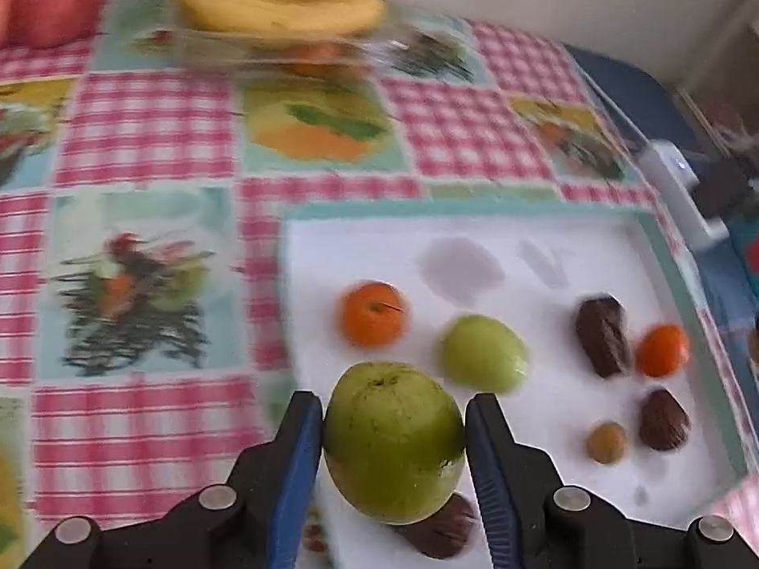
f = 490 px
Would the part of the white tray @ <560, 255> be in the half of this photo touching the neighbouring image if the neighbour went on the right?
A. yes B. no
A
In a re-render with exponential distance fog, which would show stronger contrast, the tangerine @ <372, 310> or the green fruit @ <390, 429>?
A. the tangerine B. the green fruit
B
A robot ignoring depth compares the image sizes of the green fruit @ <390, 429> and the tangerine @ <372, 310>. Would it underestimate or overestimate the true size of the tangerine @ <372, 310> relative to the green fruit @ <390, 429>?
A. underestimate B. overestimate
A
